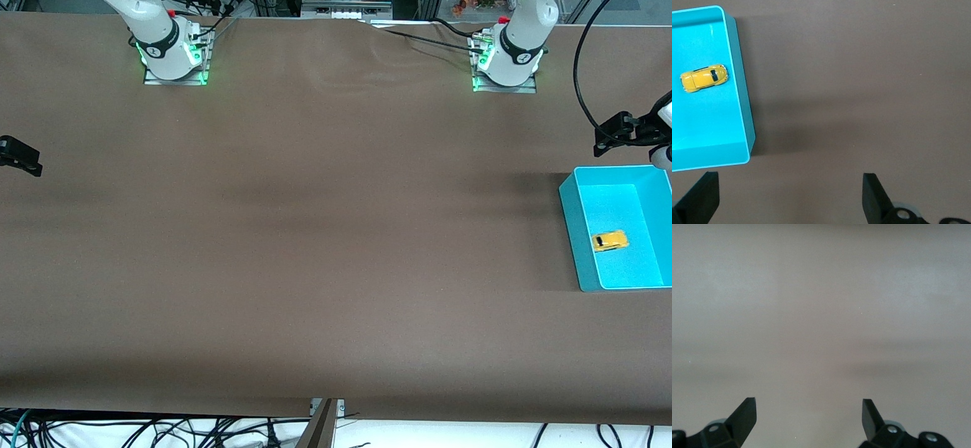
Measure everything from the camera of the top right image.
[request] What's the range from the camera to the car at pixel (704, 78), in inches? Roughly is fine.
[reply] 21 in.
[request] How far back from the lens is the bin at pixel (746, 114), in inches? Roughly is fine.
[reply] I'd estimate 21 in.
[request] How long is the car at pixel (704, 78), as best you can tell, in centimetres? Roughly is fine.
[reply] About 10 cm.
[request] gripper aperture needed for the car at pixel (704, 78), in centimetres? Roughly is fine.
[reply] Close to 4 cm.
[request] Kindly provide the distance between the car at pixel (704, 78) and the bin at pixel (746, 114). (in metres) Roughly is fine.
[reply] That's roughly 0.12 m.
